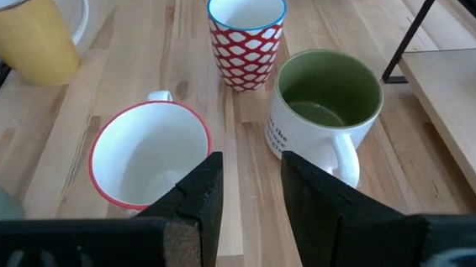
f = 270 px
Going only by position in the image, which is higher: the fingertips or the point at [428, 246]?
the fingertips
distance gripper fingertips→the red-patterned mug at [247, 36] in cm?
18.8
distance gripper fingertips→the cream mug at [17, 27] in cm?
32.0
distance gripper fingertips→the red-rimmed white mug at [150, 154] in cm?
16.6
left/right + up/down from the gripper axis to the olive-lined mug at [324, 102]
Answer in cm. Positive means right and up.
(10.2, -4.1)
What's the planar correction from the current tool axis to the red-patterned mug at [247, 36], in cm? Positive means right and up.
(0.8, 3.6)
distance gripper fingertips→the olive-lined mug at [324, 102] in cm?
23.7
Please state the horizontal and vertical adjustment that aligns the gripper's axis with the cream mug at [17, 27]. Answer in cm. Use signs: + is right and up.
(-23.8, 4.4)
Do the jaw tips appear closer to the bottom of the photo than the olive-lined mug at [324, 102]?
yes
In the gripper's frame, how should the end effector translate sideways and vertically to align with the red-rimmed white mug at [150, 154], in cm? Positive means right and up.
(-8.3, -6.5)
